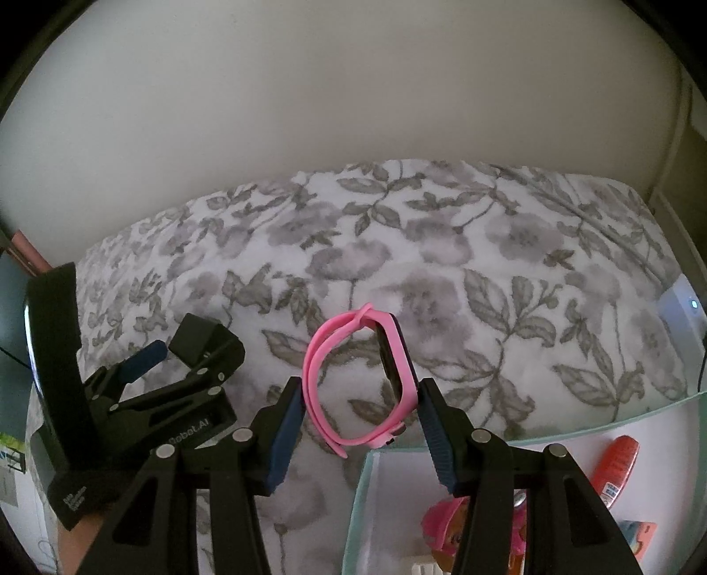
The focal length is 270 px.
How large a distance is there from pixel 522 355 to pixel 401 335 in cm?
10.0

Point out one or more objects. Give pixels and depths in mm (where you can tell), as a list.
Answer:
- pale green bin (376, 460)
- plain wall (354, 89): 244 mm
- pink smartwatch (363, 381): 172 mm
- block (195, 336): 186 mm
- orange tube (617, 469)

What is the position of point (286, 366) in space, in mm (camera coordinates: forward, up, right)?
(187, -39, -51)

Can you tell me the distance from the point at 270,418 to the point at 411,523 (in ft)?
0.360

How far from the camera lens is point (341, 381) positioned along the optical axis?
175 mm

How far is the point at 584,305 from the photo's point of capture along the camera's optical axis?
0.158 m

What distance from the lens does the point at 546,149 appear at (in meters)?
0.250

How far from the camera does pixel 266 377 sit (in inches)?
7.38

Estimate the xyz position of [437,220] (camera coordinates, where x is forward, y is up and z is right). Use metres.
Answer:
(0.228, 0.082, 0.071)

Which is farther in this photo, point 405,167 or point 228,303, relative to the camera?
point 405,167

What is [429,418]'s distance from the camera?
9.6 cm

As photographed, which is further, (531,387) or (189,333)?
(189,333)

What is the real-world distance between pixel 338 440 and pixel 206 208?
37.5 centimetres

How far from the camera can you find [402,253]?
217mm

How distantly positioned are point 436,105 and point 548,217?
7.25 inches

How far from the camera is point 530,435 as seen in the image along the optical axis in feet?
0.433

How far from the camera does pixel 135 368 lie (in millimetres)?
160

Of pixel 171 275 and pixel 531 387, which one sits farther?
pixel 171 275
